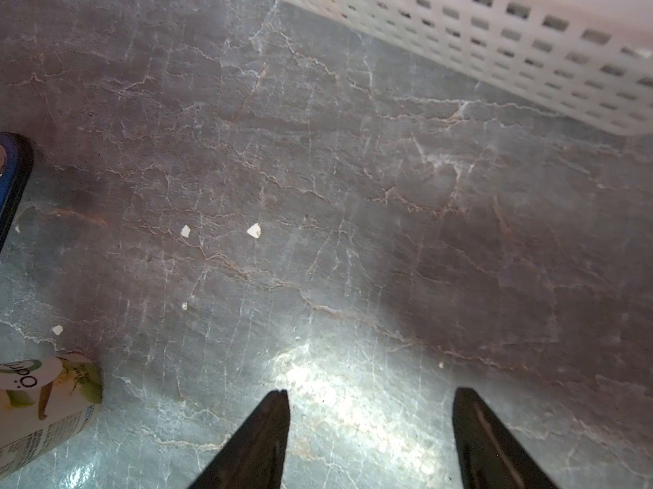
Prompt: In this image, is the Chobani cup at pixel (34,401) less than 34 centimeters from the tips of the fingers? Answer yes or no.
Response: yes

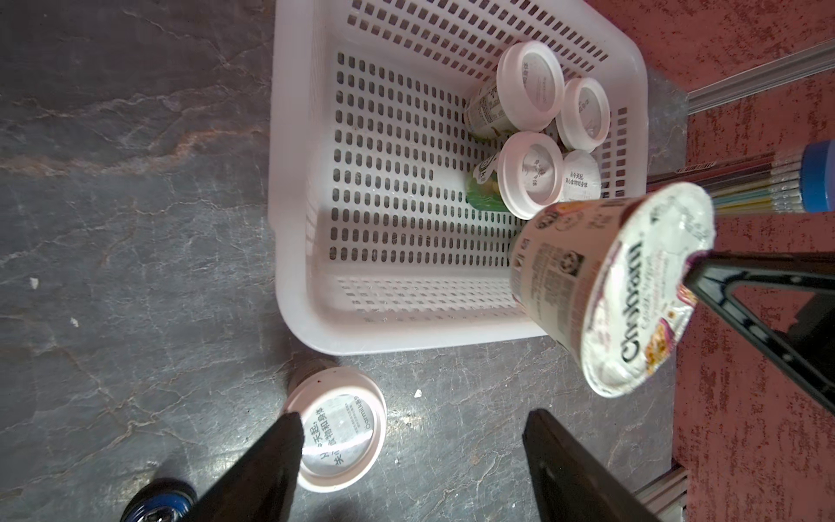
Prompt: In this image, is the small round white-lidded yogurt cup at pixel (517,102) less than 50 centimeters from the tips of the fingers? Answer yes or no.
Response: yes

